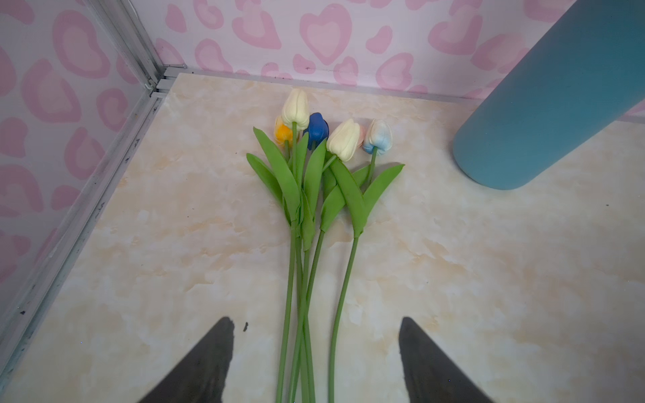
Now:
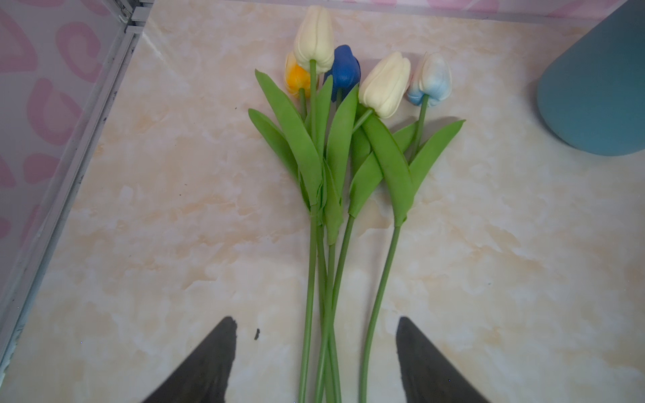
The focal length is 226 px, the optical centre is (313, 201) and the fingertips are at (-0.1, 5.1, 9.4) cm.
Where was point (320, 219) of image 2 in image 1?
[298, 232]
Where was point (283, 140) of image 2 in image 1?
[272, 176]
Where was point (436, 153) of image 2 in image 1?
[383, 186]
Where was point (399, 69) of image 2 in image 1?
[352, 129]
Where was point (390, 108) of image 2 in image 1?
[347, 154]
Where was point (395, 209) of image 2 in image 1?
[354, 226]
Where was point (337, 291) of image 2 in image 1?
[311, 289]
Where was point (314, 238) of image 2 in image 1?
[293, 247]
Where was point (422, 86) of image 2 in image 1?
[371, 141]
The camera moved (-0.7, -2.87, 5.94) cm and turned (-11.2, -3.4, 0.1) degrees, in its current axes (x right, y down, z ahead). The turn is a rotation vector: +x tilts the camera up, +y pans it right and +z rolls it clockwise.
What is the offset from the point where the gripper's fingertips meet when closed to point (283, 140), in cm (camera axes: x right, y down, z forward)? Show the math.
In image 1: (272, 176)
Lens distortion: small, but non-square pixels can throw off triangulation
Estimated depth ≈ 19.7 cm
Right of the camera ≈ -2.7 cm
Down from the camera ≈ -5.0 cm
From the fingertips = (right, down, depth) - fingertips = (-2.7, -5.0, 19.7) - (-0.1, 5.1, 9.4) = (-2.6, -10.1, 10.3) cm
Is that point where the fingertips would close? no
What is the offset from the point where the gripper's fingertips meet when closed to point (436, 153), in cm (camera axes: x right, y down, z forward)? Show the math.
In image 1: (383, 186)
Lens distortion: small
Corrected for the turn = (383, 186) rotated by (11.2, 3.4, -0.1) degrees = (401, 139)
Parallax in x = 401 - 436 = -35 px
Pixels from centre = 401 - 313 = 88 px
Depth = (focal length · move right - pixels from centre · move ahead) / parallax = (226 · (-0.7) - 88 · 5.94) / (-35) = (-158.2 - 522.72) / (-35) = -680.92 / (-35) = 19.5 cm
Right of the camera ≈ 10.6 cm
Down from the camera ≈ -3.9 cm
From the fingertips = (right, down, depth) - fingertips = (10.6, -3.9, 19.5) - (-0.1, 5.1, 9.4) = (10.7, -9.0, 10.1) cm
Is that point where the fingertips would close? no
